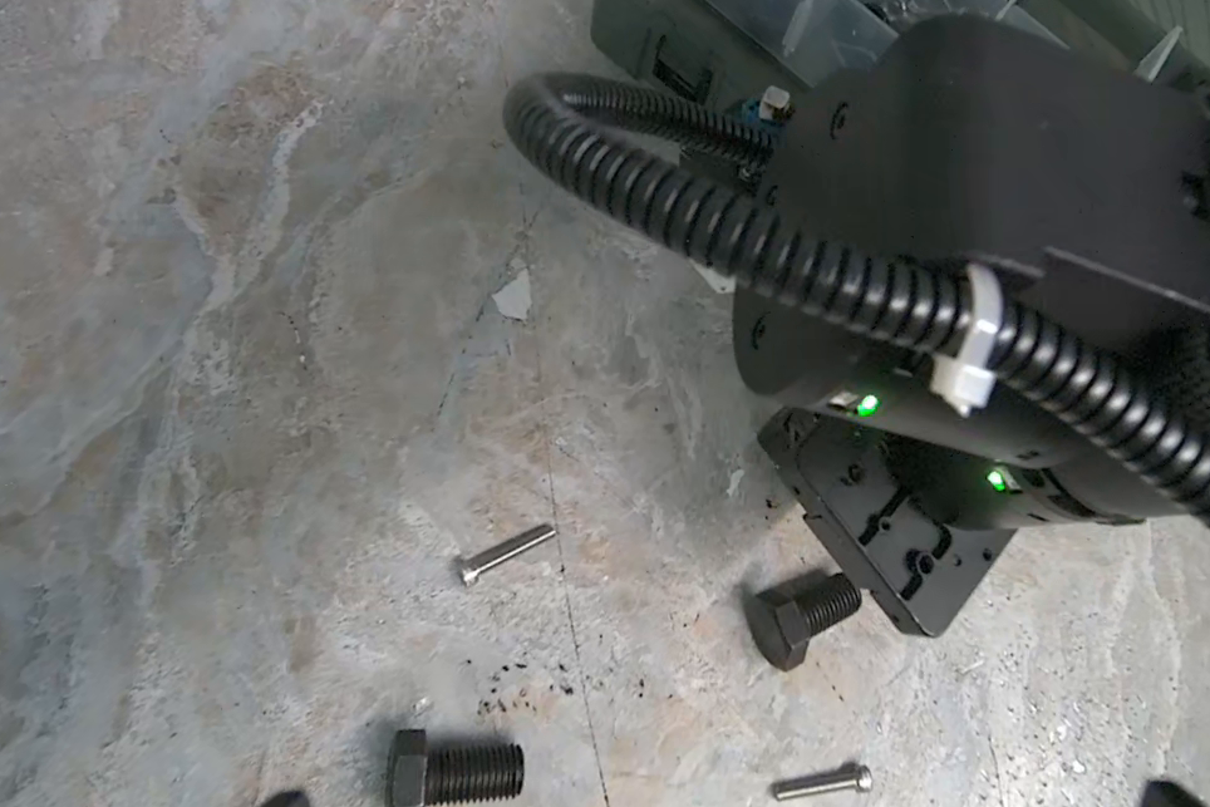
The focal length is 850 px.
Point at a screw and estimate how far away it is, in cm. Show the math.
Location: (851, 776)
Edges: (773, 786), (870, 776)
Apparent size = √((870 − 773)² + (786 − 776)²) = 98 px
Real size ≈ 3.5 cm
Distance from the camera = focal length × real size ÷ apparent size = 850 × 3.5 ÷ 98 = 30.4 cm
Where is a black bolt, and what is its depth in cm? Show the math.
Location: (475, 771)
Edges: (389, 780), (522, 780)
Apparent size = 522 − 389 = 133 px
Real size ≈ 4.0 cm
Distance from the camera = focal length × real size ÷ apparent size = 850 × 4.0 ÷ 133 = 25.6 cm
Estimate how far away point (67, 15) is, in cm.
33.4
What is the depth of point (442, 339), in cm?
32.7
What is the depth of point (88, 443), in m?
0.282
